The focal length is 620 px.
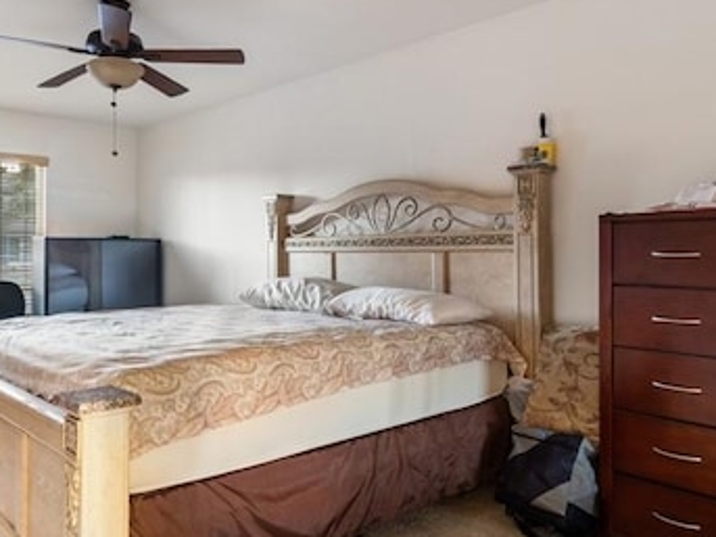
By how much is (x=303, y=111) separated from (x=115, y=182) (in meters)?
2.55

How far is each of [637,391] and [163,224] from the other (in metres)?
4.66

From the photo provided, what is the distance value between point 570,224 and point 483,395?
3.24 ft

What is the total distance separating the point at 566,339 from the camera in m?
3.15

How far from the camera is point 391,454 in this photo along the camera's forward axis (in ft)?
8.81

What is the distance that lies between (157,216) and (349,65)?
109 inches

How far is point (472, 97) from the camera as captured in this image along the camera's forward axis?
3739 millimetres

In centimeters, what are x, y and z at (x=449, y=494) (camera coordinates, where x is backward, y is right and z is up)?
(-302, 41, -106)

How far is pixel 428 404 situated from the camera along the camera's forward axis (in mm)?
2922

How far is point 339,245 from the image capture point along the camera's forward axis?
14.1 ft

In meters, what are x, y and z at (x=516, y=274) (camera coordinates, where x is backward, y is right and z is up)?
(-3.42, 0.80, -0.03)

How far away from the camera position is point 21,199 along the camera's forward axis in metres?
5.47

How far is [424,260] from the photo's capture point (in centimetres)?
384

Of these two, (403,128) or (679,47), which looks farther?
(403,128)

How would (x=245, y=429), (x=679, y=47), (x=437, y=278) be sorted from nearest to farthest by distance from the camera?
(x=245, y=429) → (x=679, y=47) → (x=437, y=278)

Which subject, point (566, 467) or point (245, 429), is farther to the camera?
point (566, 467)

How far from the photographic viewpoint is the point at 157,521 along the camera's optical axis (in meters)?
1.84

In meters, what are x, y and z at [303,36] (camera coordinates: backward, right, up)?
(-3.75, -0.35, 1.42)

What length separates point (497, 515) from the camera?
3011 millimetres

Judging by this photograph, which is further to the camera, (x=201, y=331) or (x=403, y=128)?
(x=403, y=128)

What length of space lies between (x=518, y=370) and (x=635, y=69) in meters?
1.56

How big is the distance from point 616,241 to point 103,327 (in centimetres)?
233

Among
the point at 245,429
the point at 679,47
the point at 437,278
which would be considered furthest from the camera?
the point at 437,278
